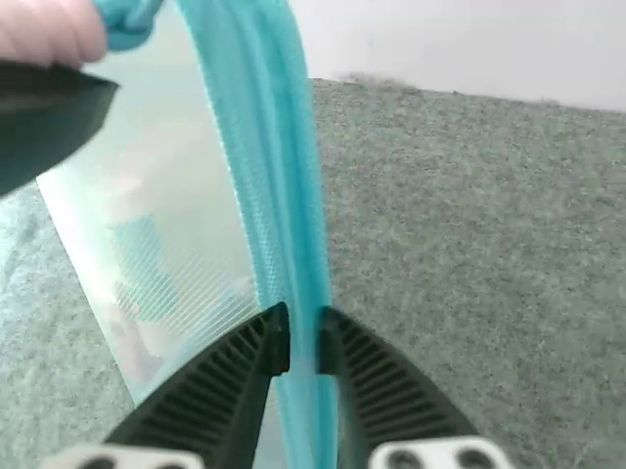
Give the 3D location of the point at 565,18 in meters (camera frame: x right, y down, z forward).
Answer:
(0.167, -0.149, 0.302)

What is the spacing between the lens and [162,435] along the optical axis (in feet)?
0.262

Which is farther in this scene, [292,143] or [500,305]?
[500,305]

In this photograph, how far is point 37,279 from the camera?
32.0 cm

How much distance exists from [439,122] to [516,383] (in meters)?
0.207

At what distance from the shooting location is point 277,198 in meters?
0.129

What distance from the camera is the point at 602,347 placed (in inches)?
9.47

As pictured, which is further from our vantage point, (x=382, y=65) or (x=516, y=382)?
(x=382, y=65)

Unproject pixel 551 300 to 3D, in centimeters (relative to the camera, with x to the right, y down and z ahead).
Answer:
(13.4, 3.8, 25.9)

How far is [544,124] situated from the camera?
1.111 feet

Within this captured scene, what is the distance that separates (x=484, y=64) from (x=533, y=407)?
9.94 inches

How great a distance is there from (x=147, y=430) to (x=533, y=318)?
0.232m

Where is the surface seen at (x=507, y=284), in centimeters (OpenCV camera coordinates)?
(11.2, 3.0, 26.8)

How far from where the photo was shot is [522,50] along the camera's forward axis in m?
0.328

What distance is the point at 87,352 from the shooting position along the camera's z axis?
28.0 centimetres

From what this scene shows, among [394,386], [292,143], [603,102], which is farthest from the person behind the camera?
[603,102]

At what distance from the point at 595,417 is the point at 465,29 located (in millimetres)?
270

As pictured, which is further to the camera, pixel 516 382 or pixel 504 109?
pixel 504 109

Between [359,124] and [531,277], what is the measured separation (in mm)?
180

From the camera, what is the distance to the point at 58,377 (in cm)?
27.3

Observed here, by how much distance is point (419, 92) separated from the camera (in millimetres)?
379

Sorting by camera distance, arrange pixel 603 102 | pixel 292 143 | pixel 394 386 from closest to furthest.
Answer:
1. pixel 394 386
2. pixel 292 143
3. pixel 603 102

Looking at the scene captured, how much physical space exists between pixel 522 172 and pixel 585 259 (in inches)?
3.01
